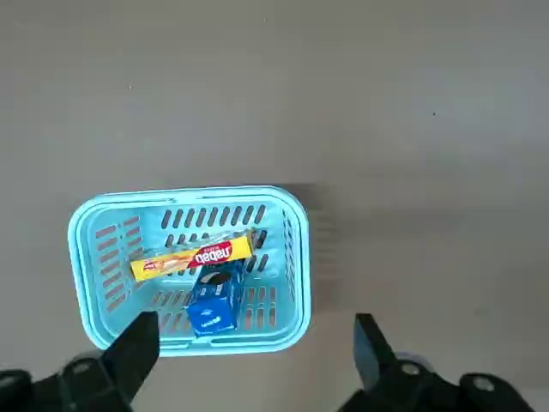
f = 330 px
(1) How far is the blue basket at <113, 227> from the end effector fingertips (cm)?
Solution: 43.9 centimetres
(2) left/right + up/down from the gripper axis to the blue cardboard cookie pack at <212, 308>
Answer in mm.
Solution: left by 86 millimetres, then down by 125 millimetres
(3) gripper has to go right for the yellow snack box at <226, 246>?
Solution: no
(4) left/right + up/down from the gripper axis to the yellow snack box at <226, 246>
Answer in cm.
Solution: left by 7.8 centimetres, then down by 5.4 centimetres
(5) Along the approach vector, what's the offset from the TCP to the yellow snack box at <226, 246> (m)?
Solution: 0.370 metres
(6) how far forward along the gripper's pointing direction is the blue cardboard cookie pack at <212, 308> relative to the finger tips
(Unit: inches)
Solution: 11.6 inches
